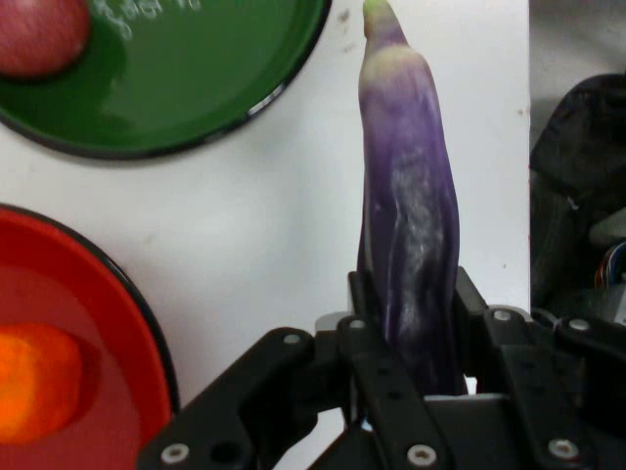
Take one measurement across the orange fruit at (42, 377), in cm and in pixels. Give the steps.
True span ~ 5.6 cm
Endpoints: (42, 323), (42, 437)
Apparent span = 437 - 323 = 114 px
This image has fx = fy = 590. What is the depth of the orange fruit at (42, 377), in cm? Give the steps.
Depth = focal length * true span / apparent span = 590 * 5.6 / 114 = 29.0 cm
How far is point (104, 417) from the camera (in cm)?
30.7
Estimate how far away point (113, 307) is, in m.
0.290
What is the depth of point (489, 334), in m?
0.140
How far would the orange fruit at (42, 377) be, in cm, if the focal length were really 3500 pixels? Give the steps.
Depth = focal length * true span / apparent span = 3500 * 5.6 / 114 = 171.9 cm
